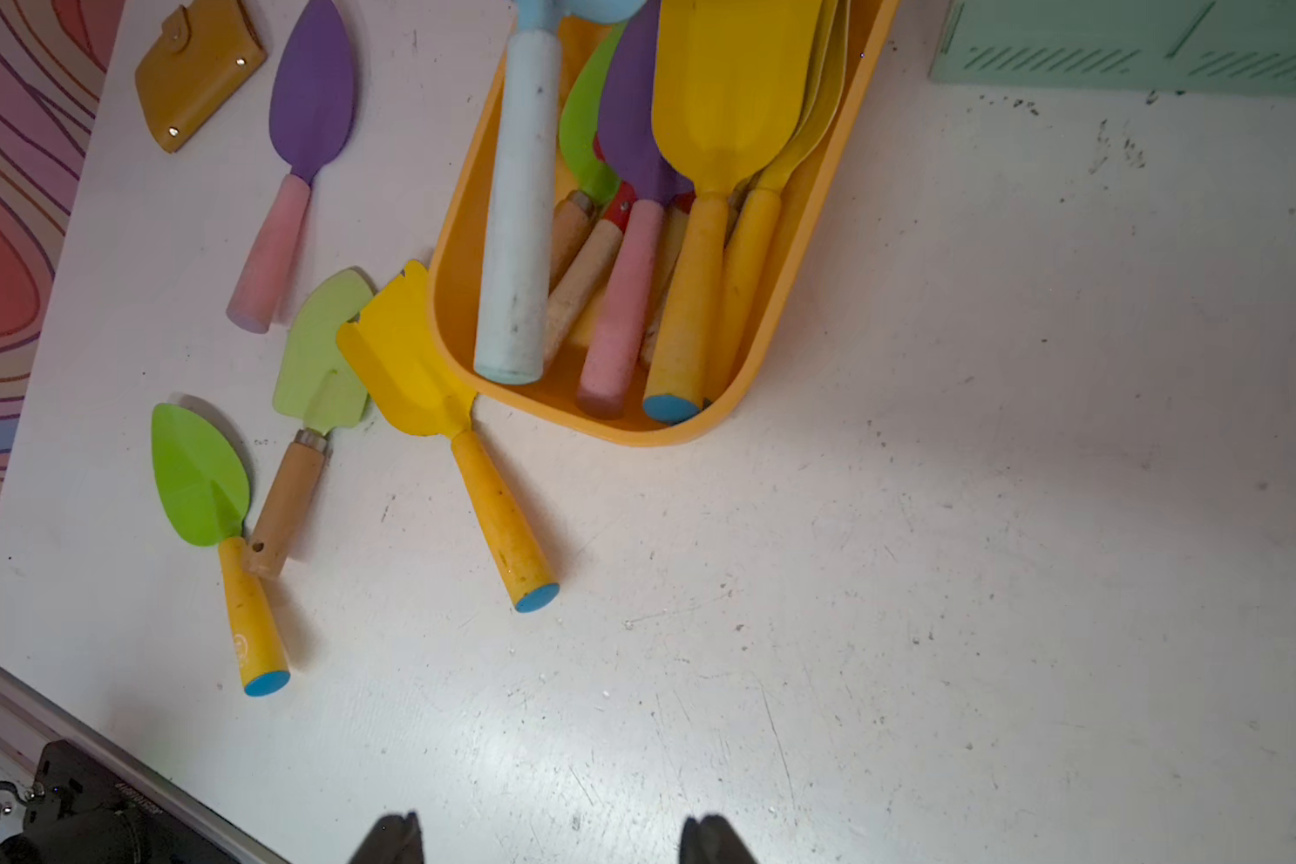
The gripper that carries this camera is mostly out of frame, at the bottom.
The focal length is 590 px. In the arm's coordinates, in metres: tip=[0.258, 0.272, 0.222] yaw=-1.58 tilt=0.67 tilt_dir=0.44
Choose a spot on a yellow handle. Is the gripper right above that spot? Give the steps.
Yellow handle: pixel (530, 581)
Where the gripper would land: (703, 681)
Error right in the picture ≈ -0.081 m
Error up in the picture ≈ 0.046 m
Picture right, in the arm's axes = (cos(yaw), sin(yaw)) = (cos(-1.58), sin(-1.58)) = (-0.009, -1.000)
Picture up, in the arm's axes = (-sin(yaw), cos(yaw)) = (1.000, -0.009)
Move = error right × picture right + error up × picture up = -0.081 × (-0.009, -1.000) + 0.046 × (1.000, -0.009) = (0.047, 0.081) m
Goal = tip + move = (0.258, 0.272) + (0.047, 0.081) = (0.305, 0.353) m
Length of the move = √(0.047² + 0.081²) = 0.094 m
Lined up (within 0.02 m)? 0.094 ≥ 0.02, so no
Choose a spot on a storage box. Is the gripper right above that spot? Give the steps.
Storage box: pixel (454, 276)
Where the gripper would land: (703, 681)
Error right in the picture ≈ -0.116 m
Error up in the picture ≈ 0.193 m
Picture right, in the arm's axes = (cos(yaw), sin(yaw)) = (cos(-1.58), sin(-1.58)) = (-0.009, -1.000)
Picture up, in the arm's axes = (-sin(yaw), cos(yaw)) = (1.000, -0.009)
Move = error right × picture right + error up × picture up = -0.116 × (-0.009, -1.000) + 0.193 × (1.000, -0.009) = (0.194, 0.114) m
Goal = tip + move = (0.258, 0.272) + (0.194, 0.114) = (0.452, 0.386) m
Length of the move = √(0.194² + 0.114²) = 0.225 m
Lined up (within 0.02 m)? 0.225 ≥ 0.02, so no
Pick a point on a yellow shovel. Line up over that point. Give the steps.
Yellow shovel: pixel (390, 350)
Where the gripper would land: (703, 681)
Error right in the picture ≈ -0.183 m
Error up in the picture ≈ 0.180 m
Picture right, in the arm's axes = (cos(yaw), sin(yaw)) = (cos(-1.58), sin(-1.58)) = (-0.009, -1.000)
Picture up, in the arm's axes = (-sin(yaw), cos(yaw)) = (1.000, -0.009)
Move = error right × picture right + error up × picture up = -0.183 × (-0.009, -1.000) + 0.180 × (1.000, -0.009) = (0.182, 0.181) m
Goal = tip + move = (0.258, 0.272) + (0.182, 0.181) = (0.440, 0.453) m
Length of the move = √(0.182² + 0.181²) = 0.257 m
Lined up to begin with (within 0.02 m)? 0.257 ≥ 0.02, so no
